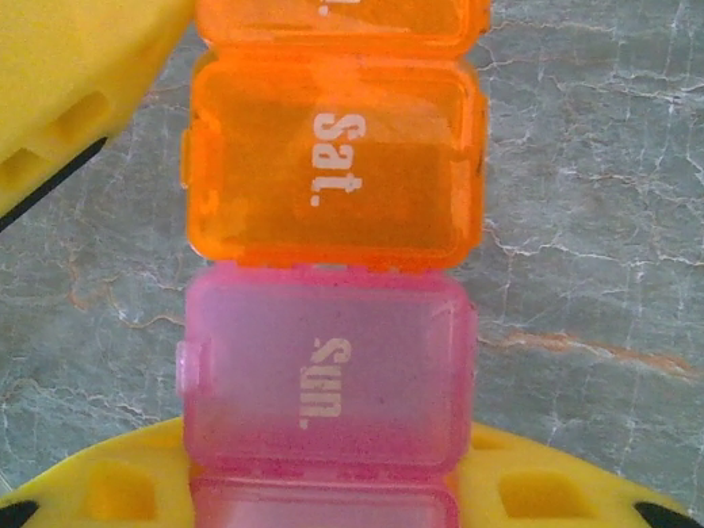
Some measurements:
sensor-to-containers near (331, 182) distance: 7.1 centimeters
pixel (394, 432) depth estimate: 7.0 centimeters
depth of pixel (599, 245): 17.3 centimeters
